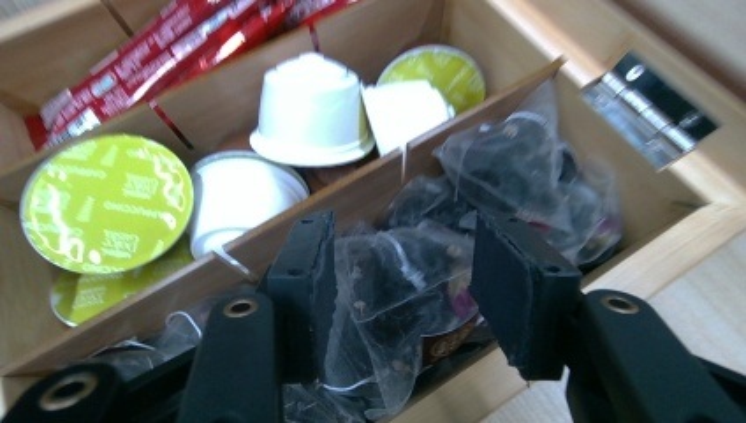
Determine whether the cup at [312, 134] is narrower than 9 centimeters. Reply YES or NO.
YES
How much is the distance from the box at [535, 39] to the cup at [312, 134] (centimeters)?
Around 9.3 centimeters
